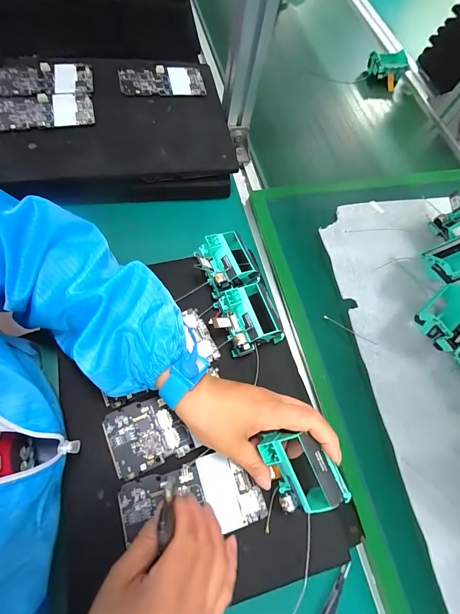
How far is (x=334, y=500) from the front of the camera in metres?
0.27

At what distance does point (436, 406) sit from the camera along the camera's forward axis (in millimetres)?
397

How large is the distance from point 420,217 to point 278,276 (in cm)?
24.6

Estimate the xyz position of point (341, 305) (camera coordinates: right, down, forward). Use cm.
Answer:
(14.6, -0.3, 43.4)

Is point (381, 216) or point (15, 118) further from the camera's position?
point (381, 216)

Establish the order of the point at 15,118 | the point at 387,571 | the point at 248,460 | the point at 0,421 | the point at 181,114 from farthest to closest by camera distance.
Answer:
the point at 181,114 > the point at 15,118 > the point at 387,571 > the point at 248,460 > the point at 0,421

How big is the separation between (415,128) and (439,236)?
35.4cm

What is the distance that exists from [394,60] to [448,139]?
0.664ft

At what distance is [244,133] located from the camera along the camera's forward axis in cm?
51.0

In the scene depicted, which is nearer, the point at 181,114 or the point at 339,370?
the point at 339,370

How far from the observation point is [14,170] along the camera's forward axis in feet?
1.28

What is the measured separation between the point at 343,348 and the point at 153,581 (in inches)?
11.71

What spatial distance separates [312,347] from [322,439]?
0.512ft

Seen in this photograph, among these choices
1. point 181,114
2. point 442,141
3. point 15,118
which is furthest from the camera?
point 442,141

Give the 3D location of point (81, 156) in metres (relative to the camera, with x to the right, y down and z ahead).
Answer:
(-0.202, -0.204, 0.416)

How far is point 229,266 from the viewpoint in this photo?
0.38 metres

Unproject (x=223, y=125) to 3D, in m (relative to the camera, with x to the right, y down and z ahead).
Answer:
(-0.011, -0.274, 0.476)

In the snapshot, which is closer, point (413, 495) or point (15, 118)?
point (413, 495)

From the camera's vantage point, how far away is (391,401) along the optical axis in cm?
39.1

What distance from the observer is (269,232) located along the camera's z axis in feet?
1.52

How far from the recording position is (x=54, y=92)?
0.44 metres

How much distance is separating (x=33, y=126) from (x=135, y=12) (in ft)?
0.82

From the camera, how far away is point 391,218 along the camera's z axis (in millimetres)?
498
